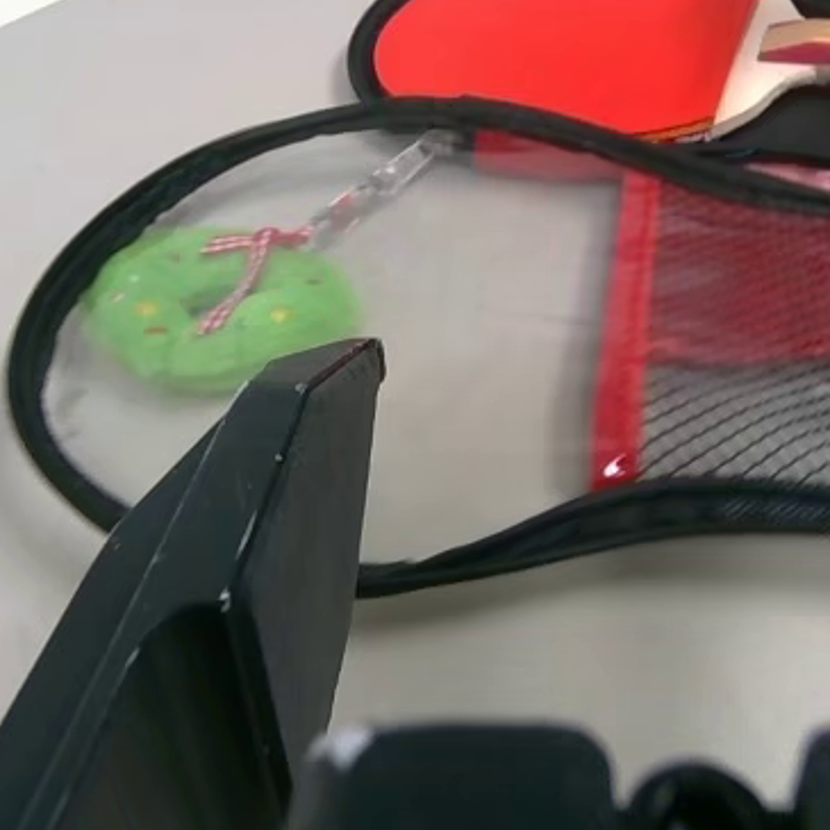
> How is the green ball positioned relative to the camera? Give its x, y, z in centimeters, where the axes are x right, y down, z forward.
(-9.4, 0.2, 25.2)
